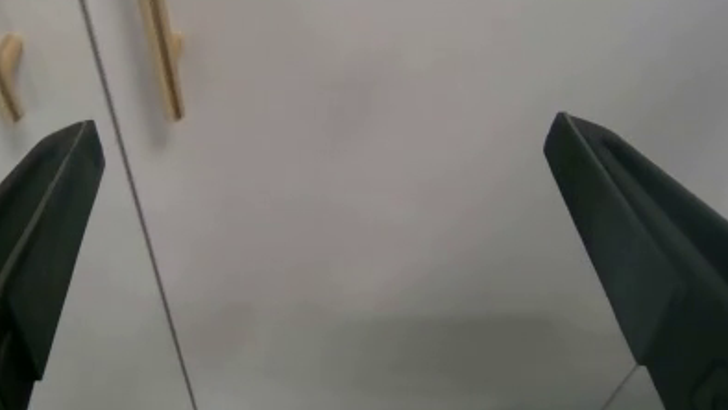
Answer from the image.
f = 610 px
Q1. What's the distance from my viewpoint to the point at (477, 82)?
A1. 29.6 cm.

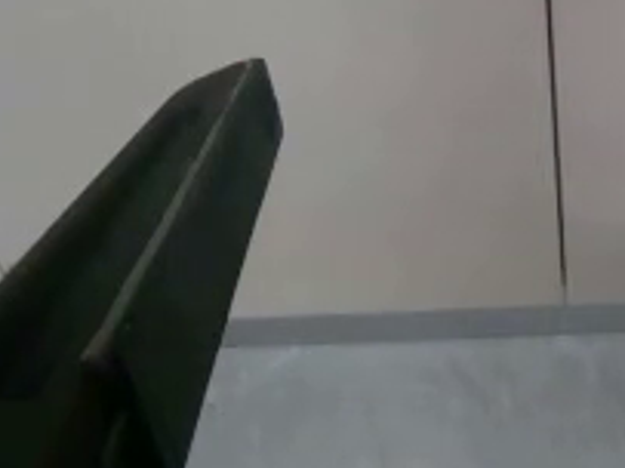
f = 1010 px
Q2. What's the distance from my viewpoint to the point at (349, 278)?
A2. 74.2 cm.

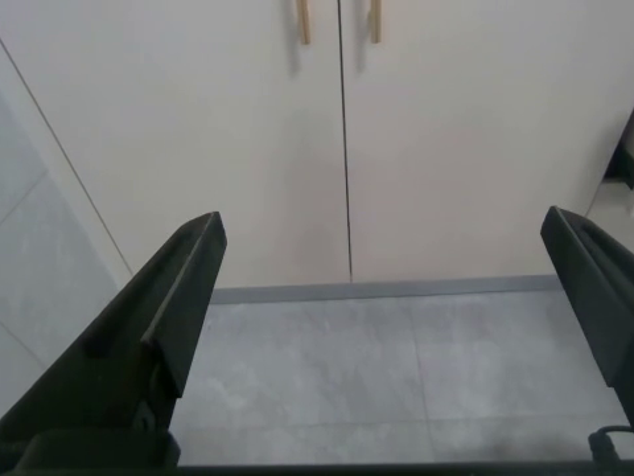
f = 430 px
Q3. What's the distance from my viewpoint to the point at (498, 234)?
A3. 72.6 cm.

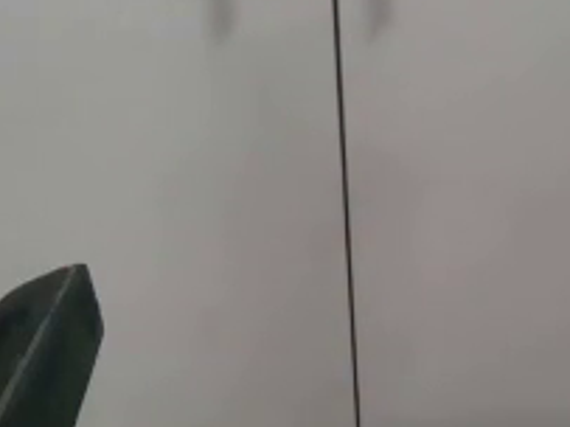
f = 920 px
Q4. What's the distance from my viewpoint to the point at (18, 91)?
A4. 51.2 cm.

